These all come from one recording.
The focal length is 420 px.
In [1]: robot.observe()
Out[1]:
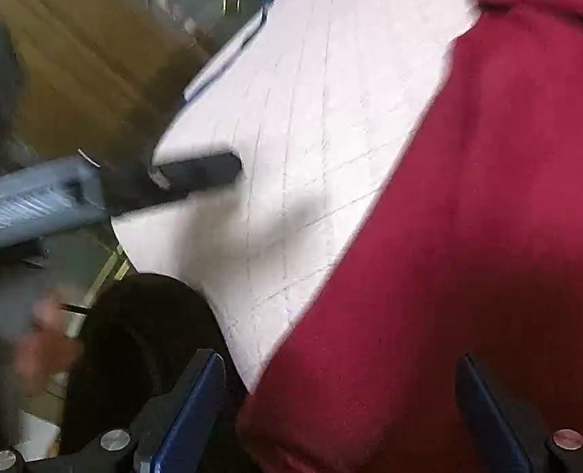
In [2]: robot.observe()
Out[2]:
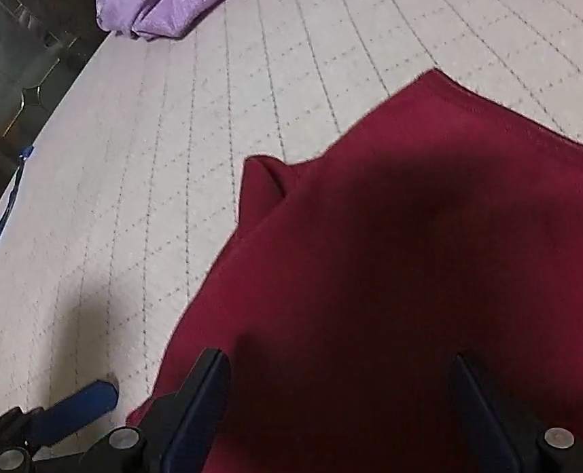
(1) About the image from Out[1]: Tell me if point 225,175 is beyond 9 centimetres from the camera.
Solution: yes
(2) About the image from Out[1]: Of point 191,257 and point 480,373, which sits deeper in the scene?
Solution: point 191,257
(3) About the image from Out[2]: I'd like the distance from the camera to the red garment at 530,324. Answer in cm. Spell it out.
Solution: eleven centimetres
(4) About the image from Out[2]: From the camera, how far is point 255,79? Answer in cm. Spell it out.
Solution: twenty-eight centimetres
